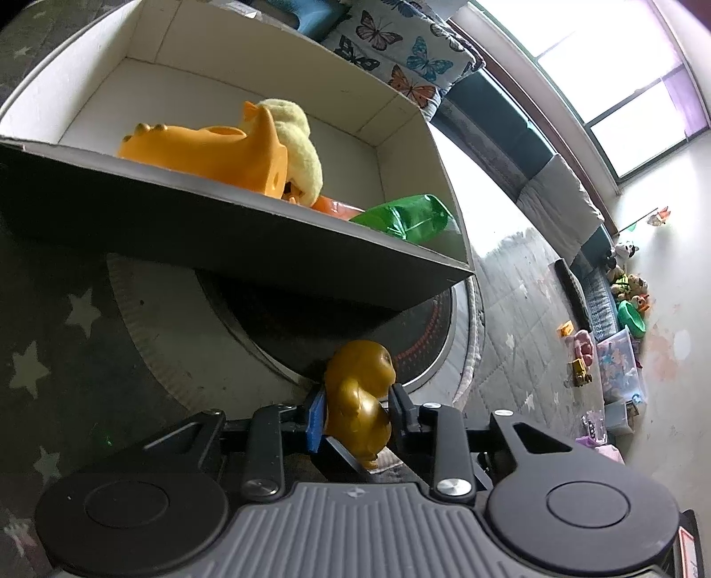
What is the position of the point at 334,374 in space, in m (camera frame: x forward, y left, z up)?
(0.158, 0.011, -0.030)

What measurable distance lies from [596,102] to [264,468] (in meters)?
3.079

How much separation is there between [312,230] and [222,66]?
20.6cm

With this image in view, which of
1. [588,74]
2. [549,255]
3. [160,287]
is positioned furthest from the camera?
[588,74]

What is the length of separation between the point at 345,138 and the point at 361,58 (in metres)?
1.230

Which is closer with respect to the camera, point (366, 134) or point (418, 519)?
point (418, 519)

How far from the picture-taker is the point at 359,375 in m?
0.157

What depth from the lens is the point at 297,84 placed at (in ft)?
0.774

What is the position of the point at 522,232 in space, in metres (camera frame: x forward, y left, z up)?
(0.513, -0.287, 0.140)

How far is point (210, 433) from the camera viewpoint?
0.259ft

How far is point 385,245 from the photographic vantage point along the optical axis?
0.158 meters

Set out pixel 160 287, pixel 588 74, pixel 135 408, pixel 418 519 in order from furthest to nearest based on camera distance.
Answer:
pixel 588 74
pixel 160 287
pixel 135 408
pixel 418 519

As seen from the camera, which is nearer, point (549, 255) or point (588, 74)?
point (549, 255)

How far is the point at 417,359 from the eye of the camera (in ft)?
0.810

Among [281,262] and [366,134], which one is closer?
[281,262]

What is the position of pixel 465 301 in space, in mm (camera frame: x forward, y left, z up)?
(316, -108, 12)

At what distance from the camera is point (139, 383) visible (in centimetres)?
12.7

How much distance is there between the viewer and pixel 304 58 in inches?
8.34

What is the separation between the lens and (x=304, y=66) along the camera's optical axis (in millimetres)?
220

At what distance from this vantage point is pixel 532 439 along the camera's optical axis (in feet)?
0.259

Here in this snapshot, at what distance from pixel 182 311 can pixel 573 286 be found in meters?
0.672

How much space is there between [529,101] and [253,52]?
7.196 ft

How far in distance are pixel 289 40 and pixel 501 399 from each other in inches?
14.55
